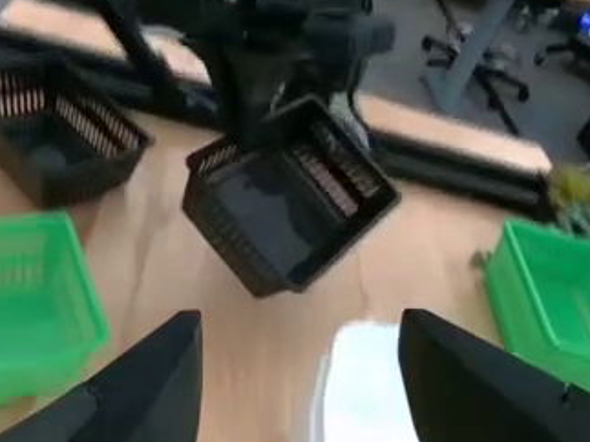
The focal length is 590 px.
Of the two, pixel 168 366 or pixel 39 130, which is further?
pixel 39 130

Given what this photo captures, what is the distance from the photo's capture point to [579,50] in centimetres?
388.0

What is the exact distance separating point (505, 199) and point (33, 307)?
0.516m

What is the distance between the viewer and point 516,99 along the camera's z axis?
126.87 inches

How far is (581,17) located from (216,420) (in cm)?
424.6

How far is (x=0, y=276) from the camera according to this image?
0.382 meters

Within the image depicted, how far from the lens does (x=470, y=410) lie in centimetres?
8.1

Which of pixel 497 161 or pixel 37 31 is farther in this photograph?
pixel 497 161

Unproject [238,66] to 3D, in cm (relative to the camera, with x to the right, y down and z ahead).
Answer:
(-3.5, -9.4, 36.4)

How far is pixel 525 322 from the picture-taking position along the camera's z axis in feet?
1.616

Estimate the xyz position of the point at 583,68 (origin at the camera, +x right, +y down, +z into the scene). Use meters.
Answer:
(1.771, -0.941, 3.843)

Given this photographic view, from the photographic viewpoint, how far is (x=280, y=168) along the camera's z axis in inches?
16.93

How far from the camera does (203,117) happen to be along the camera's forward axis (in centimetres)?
60.9

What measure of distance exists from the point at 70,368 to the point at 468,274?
390 millimetres

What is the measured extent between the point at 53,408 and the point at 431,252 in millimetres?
550

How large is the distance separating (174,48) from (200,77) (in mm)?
92

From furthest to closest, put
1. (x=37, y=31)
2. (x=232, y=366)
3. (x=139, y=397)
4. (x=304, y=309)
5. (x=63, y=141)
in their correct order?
(x=37, y=31) → (x=63, y=141) → (x=304, y=309) → (x=232, y=366) → (x=139, y=397)

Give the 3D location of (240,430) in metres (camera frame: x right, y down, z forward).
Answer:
(-0.036, 0.135, 0.378)

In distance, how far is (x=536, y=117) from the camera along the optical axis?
10.235 ft

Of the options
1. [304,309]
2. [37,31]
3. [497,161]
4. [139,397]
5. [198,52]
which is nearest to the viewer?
[139,397]

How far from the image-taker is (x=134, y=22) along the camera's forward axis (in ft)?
1.824

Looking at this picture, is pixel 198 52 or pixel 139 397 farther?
pixel 198 52

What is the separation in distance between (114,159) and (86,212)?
0.051 metres
